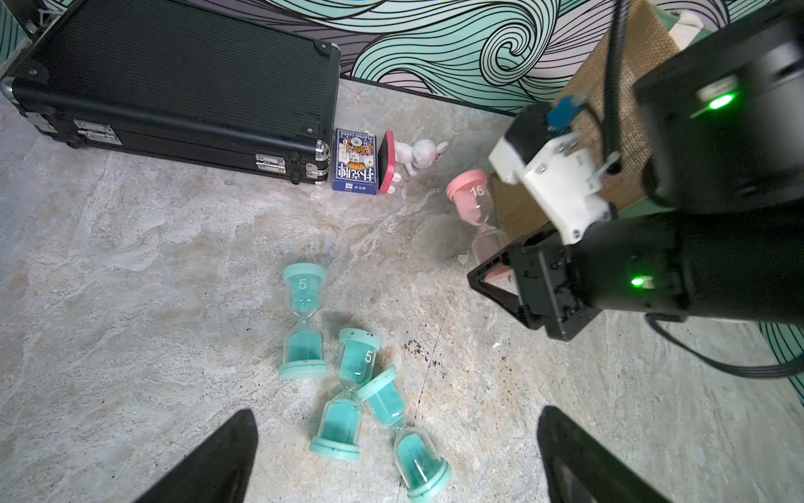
how much left or right till im lined up with the small figurine seen at column 417, row 154
Options: right: 3.0 cm | left: 3.0 cm
right: 3.0 cm

Is the small figurine seen at column 417, row 154 higher or lower than the gripper's aim point in the wrist camera, and by what distance?
Options: down: 3.0 cm | up: 3.0 cm
up: 3.0 cm

Approach-axis distance from fingertips to the small figurine seen at column 417, row 154, please.
Options: 35.1 cm | 50.1 cm | 71.6 cm | 24.6 cm
35.1 cm

